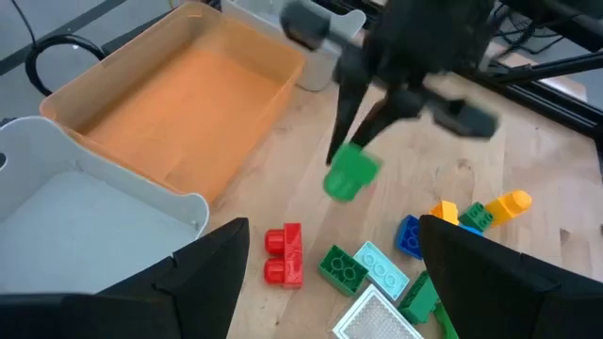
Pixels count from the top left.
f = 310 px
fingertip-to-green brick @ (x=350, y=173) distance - 138mm
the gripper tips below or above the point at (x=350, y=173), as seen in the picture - below
